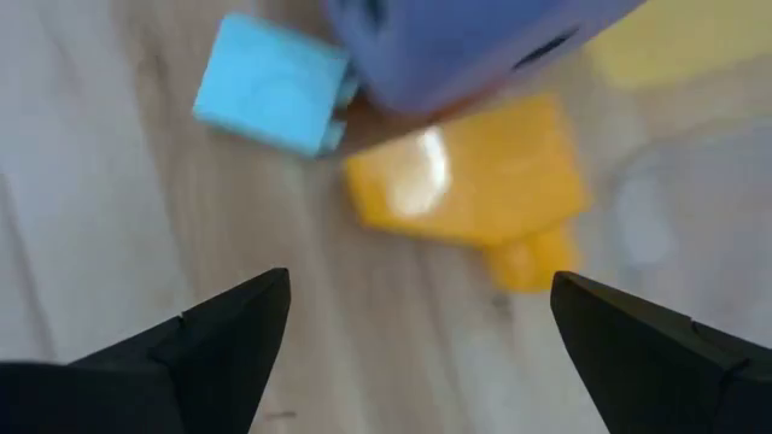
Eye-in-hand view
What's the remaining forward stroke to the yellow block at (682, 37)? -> 7 cm
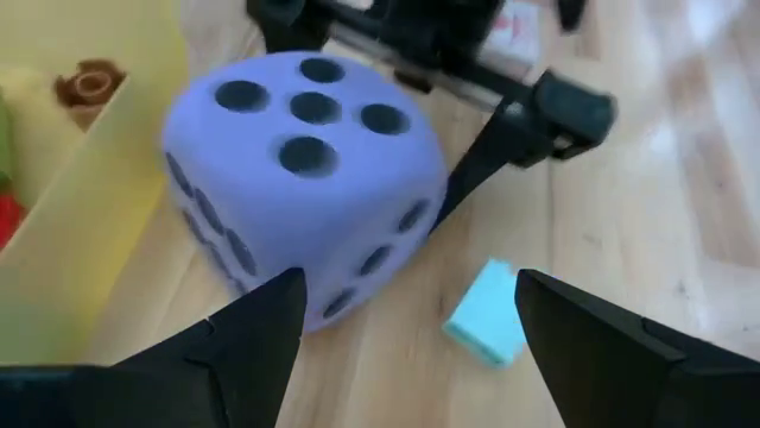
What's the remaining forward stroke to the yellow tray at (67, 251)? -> 3 cm
